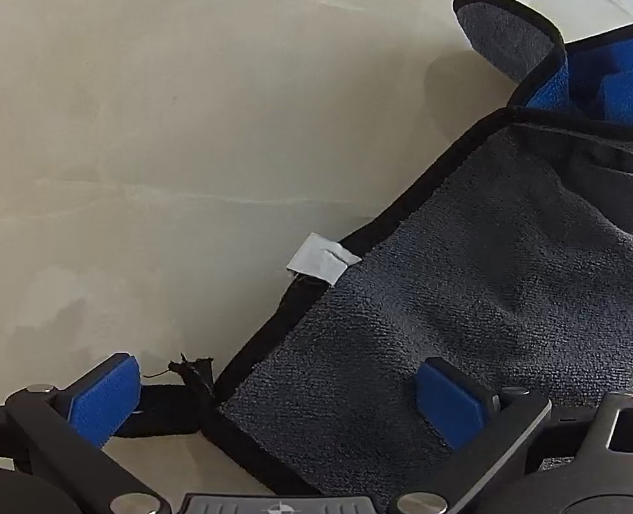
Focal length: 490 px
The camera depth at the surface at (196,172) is 214 mm.
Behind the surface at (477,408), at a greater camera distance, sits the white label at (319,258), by 87 mm.
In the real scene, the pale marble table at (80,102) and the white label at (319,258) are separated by 150 mm, point to point.
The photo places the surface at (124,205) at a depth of 197 mm.
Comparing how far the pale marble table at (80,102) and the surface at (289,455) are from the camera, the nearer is the surface at (289,455).
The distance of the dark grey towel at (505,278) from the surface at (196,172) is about 143 mm.
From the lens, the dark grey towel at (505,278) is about 195 mm away.
